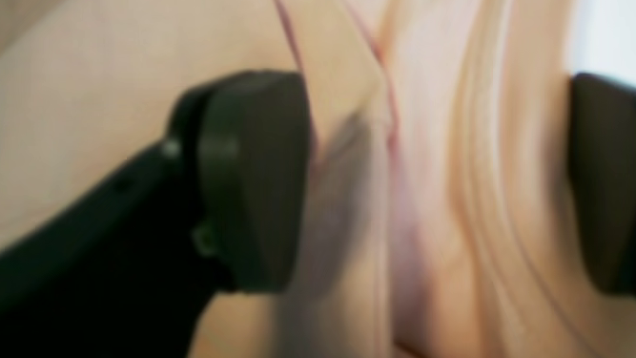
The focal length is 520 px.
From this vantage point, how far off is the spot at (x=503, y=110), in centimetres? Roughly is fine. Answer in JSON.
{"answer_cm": 11}
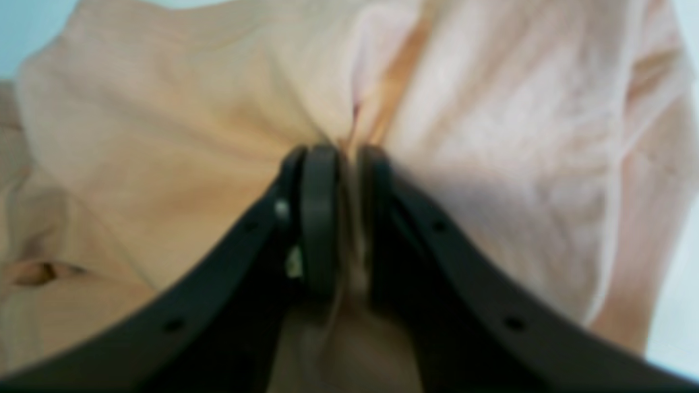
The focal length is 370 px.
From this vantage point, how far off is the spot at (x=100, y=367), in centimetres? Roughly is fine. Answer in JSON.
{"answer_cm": 5}
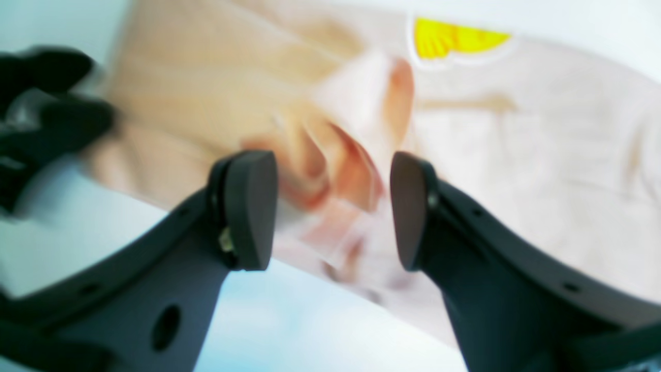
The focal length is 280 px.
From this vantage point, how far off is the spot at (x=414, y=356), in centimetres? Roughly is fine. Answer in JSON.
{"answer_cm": 20}
